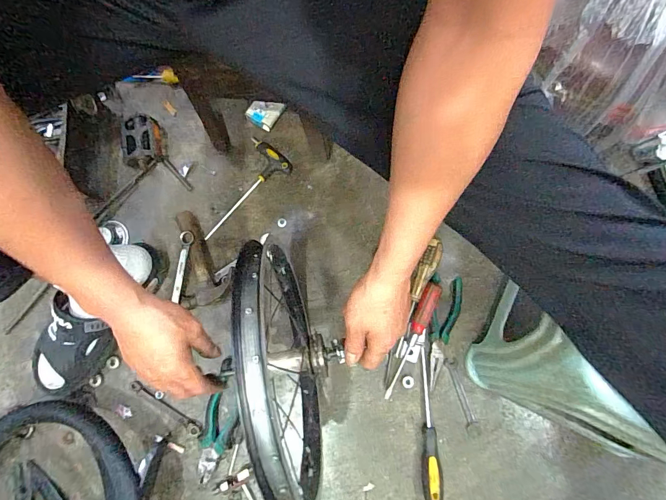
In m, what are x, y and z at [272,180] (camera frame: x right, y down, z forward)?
(-0.115, -0.132, 0.671)

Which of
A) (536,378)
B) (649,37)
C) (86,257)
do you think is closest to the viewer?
(86,257)

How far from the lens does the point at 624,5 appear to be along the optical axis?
1.166 ft

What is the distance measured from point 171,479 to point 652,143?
84.0 centimetres

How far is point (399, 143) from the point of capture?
1.049 ft

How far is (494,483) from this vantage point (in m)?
0.559

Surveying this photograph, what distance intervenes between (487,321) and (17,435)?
0.800 m

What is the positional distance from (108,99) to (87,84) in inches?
17.90

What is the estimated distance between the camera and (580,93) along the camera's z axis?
0.418 m

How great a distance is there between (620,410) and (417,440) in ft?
0.938

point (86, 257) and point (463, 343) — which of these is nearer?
point (86, 257)

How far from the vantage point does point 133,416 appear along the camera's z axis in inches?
23.47

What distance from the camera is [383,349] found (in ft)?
1.352

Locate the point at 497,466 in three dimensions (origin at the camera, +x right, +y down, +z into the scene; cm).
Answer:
(25.1, 33.0, 56.4)

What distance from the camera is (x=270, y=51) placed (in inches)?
14.24

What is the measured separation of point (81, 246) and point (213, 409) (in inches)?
15.08

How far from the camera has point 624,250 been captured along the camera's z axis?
33.3cm

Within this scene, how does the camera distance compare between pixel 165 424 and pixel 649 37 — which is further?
pixel 165 424

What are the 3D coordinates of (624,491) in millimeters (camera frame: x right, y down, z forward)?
(433, 357, 553)

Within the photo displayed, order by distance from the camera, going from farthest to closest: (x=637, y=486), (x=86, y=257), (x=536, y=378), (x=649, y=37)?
1. (x=637, y=486)
2. (x=536, y=378)
3. (x=649, y=37)
4. (x=86, y=257)

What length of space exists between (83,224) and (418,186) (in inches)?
11.64

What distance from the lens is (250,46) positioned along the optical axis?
35.6cm

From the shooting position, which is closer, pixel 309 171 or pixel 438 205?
pixel 438 205
